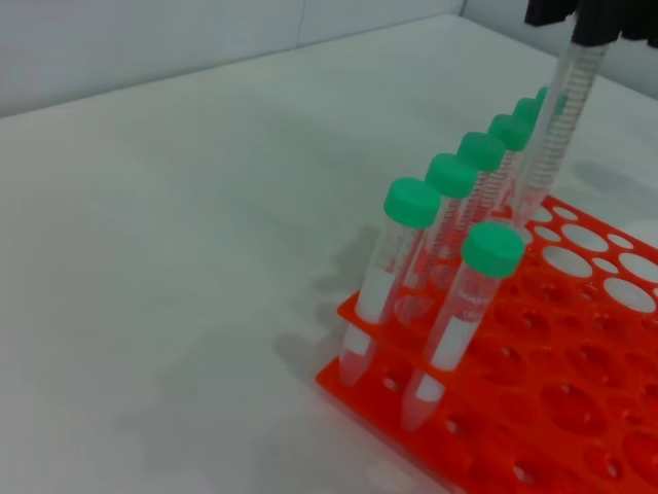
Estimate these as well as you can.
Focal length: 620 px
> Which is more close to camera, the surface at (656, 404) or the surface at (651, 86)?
surface at (656, 404)
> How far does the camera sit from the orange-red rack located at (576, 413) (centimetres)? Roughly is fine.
29
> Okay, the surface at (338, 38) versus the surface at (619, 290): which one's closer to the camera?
surface at (619, 290)
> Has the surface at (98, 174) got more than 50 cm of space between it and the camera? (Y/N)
N
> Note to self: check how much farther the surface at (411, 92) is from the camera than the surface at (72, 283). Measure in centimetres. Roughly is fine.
33
